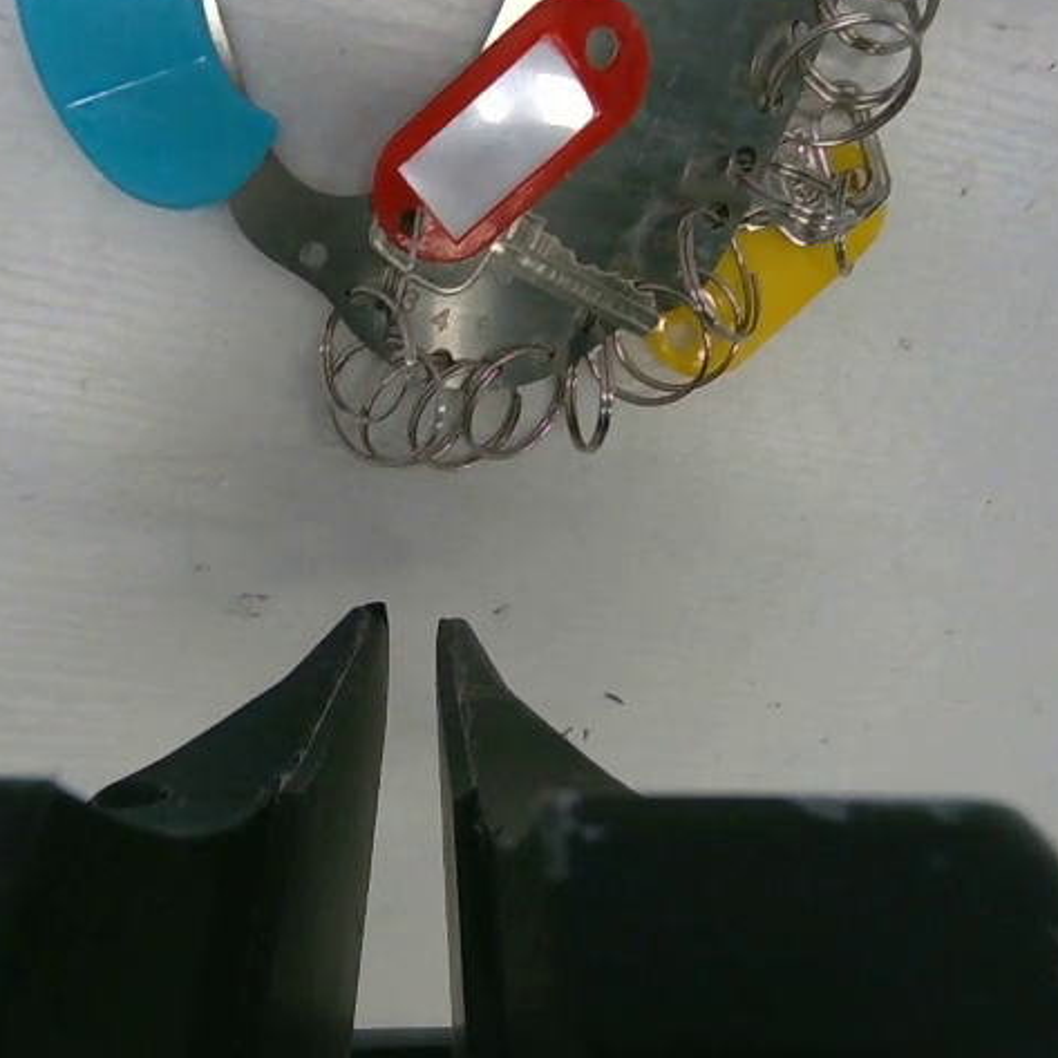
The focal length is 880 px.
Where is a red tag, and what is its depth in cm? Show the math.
Location: (555, 90)
Endpoints: (464, 73), (562, 180)
Size in pixels = sqrt((562 - 464)^2 + (180 - 73)^2) = 145 px
True size ≈ 2.2 cm
Distance = focal length * true size / size in pixels = 880 * 2.2 / 145 = 13.4 cm
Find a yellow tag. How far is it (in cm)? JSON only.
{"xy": [792, 274], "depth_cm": 15.6}
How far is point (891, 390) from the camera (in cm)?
17.9
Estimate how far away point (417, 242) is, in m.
0.14
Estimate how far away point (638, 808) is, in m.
0.03
